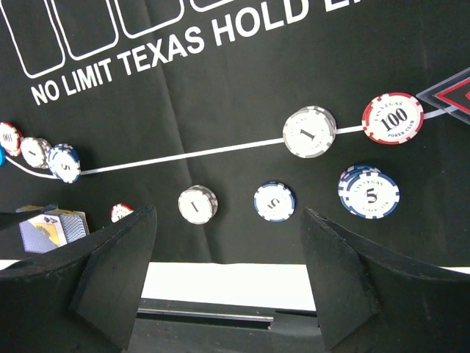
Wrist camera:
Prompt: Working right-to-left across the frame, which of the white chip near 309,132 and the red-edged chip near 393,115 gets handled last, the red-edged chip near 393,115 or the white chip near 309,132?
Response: the white chip

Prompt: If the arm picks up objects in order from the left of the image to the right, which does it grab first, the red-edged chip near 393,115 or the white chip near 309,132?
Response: the white chip

